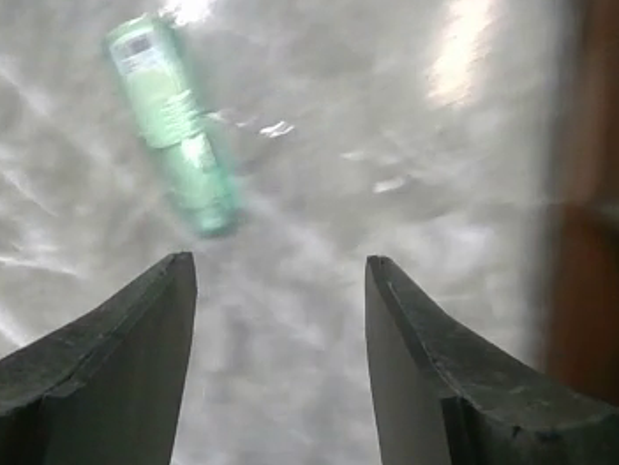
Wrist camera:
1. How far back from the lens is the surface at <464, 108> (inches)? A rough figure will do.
About 10in from the camera.
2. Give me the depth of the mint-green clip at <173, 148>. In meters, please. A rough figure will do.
Close to 0.26m.
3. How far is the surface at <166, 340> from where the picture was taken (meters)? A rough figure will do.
Somewhere near 0.12m.
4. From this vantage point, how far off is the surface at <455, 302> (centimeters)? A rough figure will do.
27cm.
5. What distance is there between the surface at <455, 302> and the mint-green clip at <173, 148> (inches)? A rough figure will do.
Roughly 5in in a straight line.
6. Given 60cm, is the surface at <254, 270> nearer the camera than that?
Yes.
